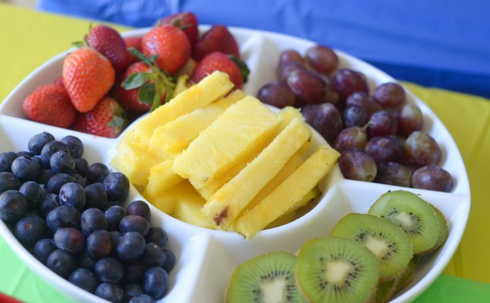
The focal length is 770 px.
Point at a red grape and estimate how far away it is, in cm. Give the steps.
Position in the image: (432, 178)
Edges: (412, 176), (452, 182)
Size in the image = √((452 − 412)² + (182 − 176)²) = 40 px
True size ≈ 2.5 cm
Depth = focal length × true size / size in the image = 770 × 2.5 / 40 = 48.1 cm
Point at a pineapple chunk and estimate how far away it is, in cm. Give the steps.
Position in the image: (255, 174)
Edges: (212, 218), (306, 125)
Size in the image = √((306 − 212)² + (218 − 125)²) = 132 px
True size ≈ 7.4 cm
Depth = focal length × true size / size in the image = 770 × 7.4 / 132 = 43.2 cm
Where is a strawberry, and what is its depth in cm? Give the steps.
Position in the image: (87, 77)
Edges: (86, 112), (88, 47)
Size in the image = √((88 − 86)² + (112 − 47)²) = 65 px
True size ≈ 4.1 cm
Depth = focal length × true size / size in the image = 770 × 4.1 / 65 = 48.6 cm
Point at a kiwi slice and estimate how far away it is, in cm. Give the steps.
Position in the image: (377, 241)
Edges: (343, 217), (407, 262)
Size in the image = √((407 − 343)² + (262 − 217)²) = 78 px
True size ≈ 4.3 cm
Depth = focal length × true size / size in the image = 770 × 4.3 / 78 = 42.4 cm
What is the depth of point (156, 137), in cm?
44.1
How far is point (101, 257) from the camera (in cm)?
39.6
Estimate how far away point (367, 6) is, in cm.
70.8
